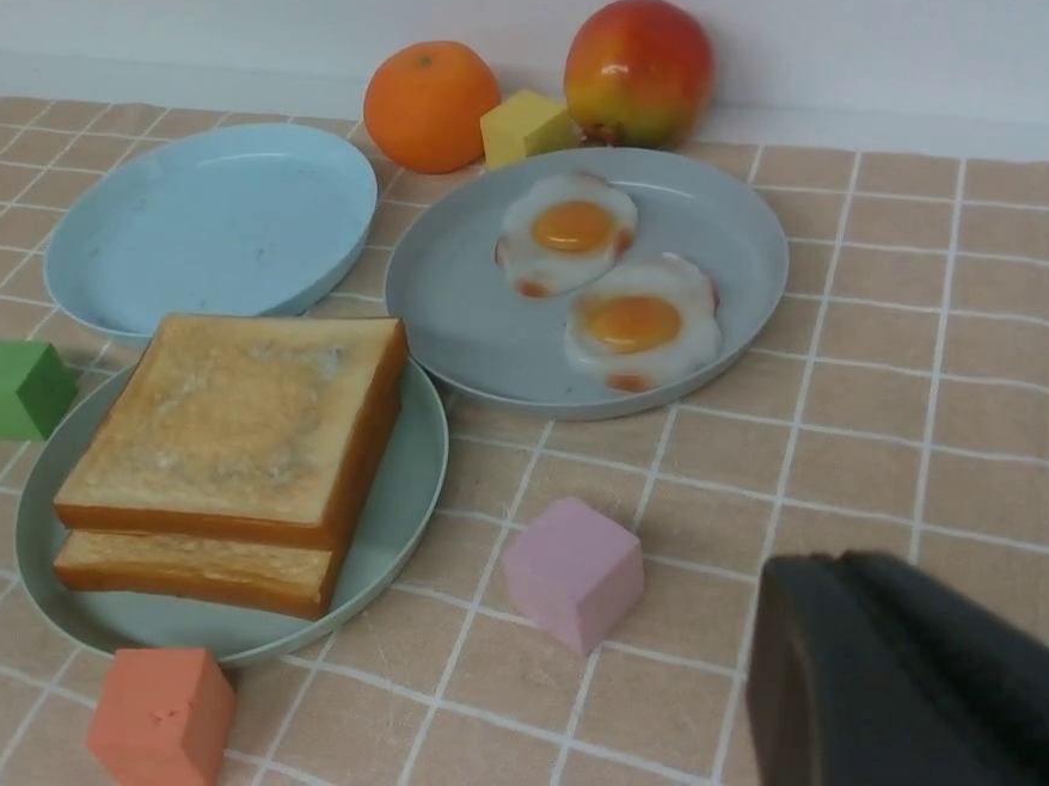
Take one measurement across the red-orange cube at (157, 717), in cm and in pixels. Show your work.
Physical size ~ 4.9 cm
Edges: (93, 717), (233, 717)
Size in pixels = 233 - 93 = 140 px
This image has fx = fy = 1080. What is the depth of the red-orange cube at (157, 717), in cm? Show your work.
Depth = focal length * physical size / size in pixels = 1080 * 4.9 / 140 = 37.8 cm
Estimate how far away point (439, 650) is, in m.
0.40
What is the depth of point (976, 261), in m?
0.49
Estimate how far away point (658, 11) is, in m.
0.55
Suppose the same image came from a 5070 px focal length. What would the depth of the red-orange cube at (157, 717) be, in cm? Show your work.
Depth = focal length * physical size / size in pixels = 5070 * 4.9 / 140 = 177.4 cm
